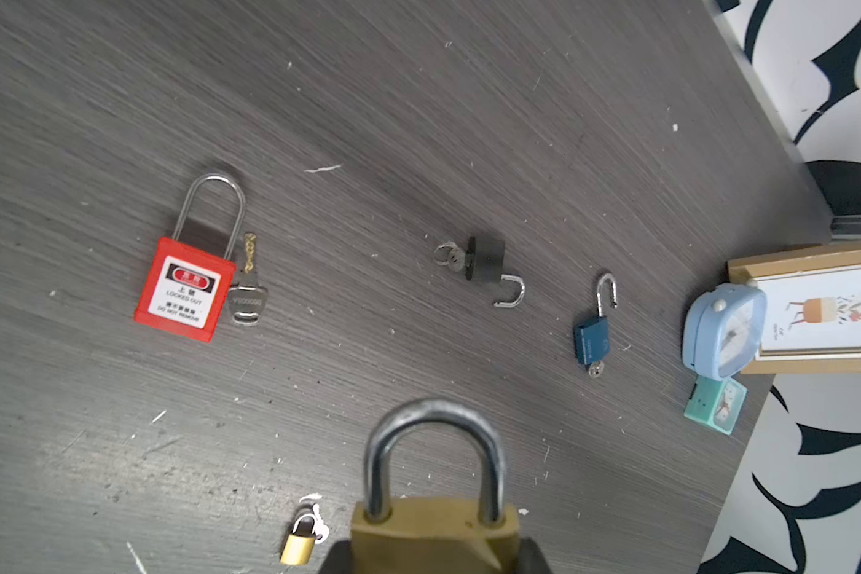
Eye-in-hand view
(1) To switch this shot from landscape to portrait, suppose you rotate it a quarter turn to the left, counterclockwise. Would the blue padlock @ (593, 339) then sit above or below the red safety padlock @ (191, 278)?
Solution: above
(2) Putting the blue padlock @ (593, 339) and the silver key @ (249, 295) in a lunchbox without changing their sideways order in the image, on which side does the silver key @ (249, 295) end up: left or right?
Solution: left
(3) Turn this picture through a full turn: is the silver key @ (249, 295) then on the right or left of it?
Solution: left
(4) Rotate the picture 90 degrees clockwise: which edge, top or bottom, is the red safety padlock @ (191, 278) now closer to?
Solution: top
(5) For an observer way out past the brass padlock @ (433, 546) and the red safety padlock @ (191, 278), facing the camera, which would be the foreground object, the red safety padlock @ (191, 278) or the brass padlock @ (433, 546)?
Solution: the red safety padlock
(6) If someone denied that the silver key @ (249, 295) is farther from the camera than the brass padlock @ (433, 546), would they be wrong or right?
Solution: wrong
